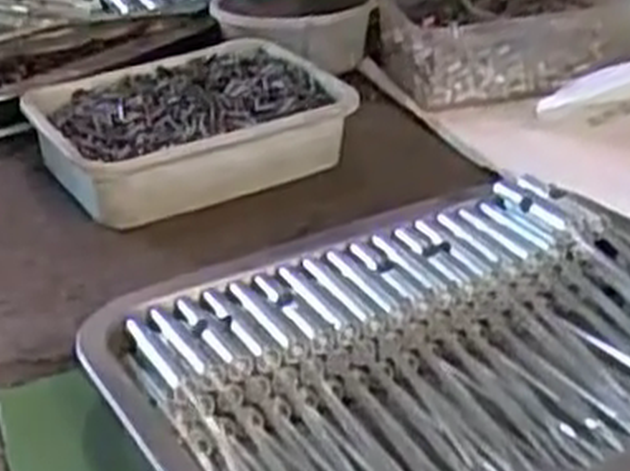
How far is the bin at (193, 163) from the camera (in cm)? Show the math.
Edge pixels: (44, 166), (356, 89)
True size ≈ 19.5 cm
Size in pixels = √((356 - 44)² + (166 - 89)²) = 321 px
Focal length ≈ 1090 px
Depth = focal length · true size / size in pixels = 1090 · 19.5 / 321 = 66.2 cm
